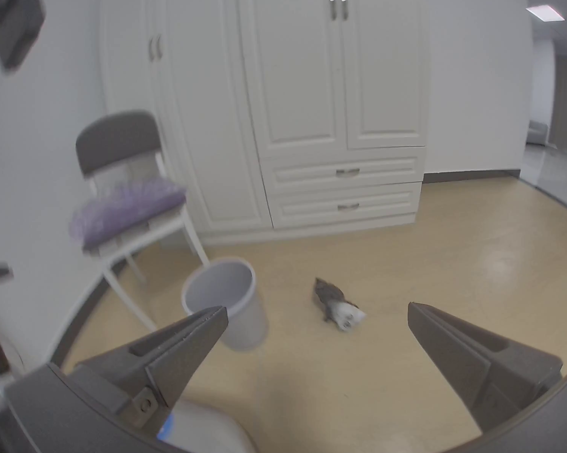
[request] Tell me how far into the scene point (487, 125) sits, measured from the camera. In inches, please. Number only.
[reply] 38.2
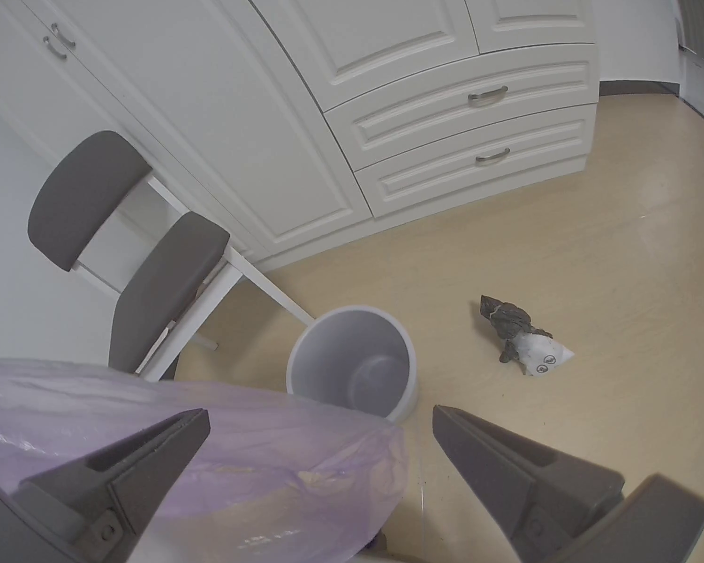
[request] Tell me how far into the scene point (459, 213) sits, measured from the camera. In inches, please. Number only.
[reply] 30.3
